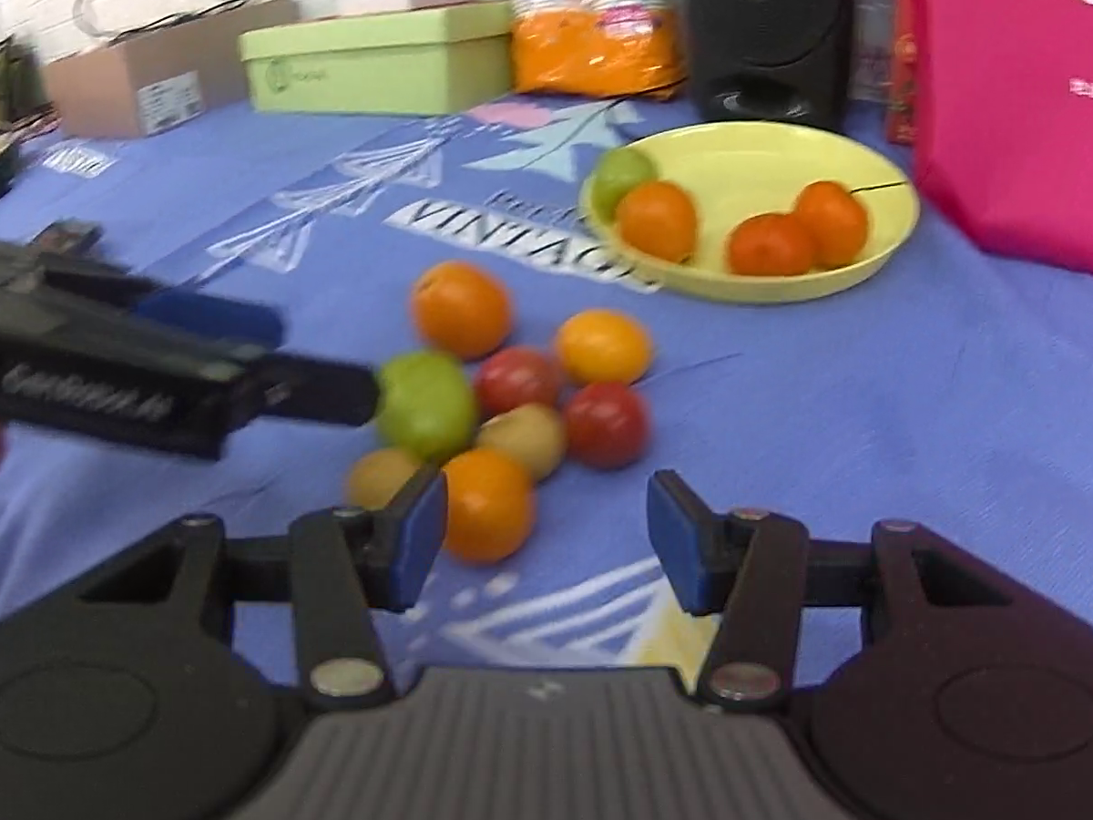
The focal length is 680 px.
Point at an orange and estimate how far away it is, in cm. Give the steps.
Position in the image: (487, 504)
Endpoints: (489, 449), (490, 564)
Apparent size = sqrt((490 - 489)^2 + (564 - 449)^2) = 115 px
Real size: about 3.3 cm
Distance from the camera = focal length * real size / apparent size = 680 * 3.3 / 115 = 19.5 cm
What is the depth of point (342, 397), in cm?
18.3
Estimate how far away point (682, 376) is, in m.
0.26
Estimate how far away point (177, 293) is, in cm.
20.3
